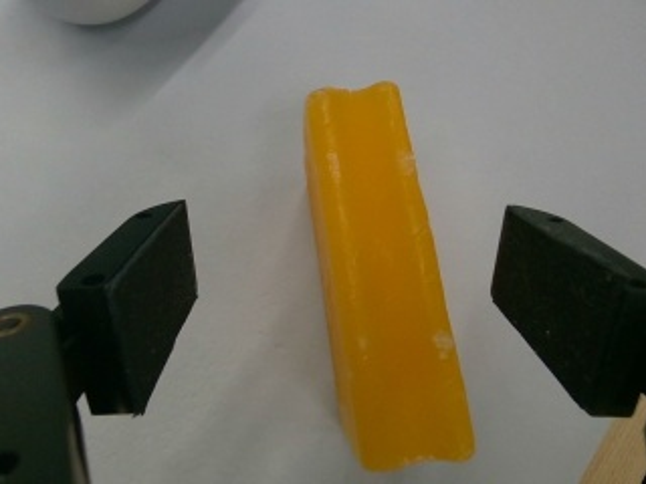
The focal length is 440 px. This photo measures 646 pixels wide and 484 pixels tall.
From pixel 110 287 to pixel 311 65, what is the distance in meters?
0.174

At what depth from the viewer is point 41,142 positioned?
7.65 inches

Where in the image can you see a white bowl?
(93,9)

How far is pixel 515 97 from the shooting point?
0.217m

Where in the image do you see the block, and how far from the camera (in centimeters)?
(390, 273), 12.1 centimeters

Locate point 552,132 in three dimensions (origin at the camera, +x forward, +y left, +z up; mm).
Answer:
(213, -111, 53)

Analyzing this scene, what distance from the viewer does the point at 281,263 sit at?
186 millimetres

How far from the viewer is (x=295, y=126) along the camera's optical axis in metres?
0.205

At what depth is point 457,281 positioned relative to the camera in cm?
18.9

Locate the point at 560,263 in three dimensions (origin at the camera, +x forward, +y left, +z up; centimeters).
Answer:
(8.7, -4.7, -0.4)

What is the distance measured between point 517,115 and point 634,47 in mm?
82

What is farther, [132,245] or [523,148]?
[523,148]

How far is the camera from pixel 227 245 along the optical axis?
18.7 centimetres

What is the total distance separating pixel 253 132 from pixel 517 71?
0.137 meters

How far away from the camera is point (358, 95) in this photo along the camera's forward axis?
13.5 centimetres

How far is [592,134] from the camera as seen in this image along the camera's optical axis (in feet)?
0.704

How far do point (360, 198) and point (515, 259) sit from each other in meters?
0.045

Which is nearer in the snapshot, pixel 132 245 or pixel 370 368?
pixel 132 245

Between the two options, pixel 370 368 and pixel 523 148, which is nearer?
pixel 370 368
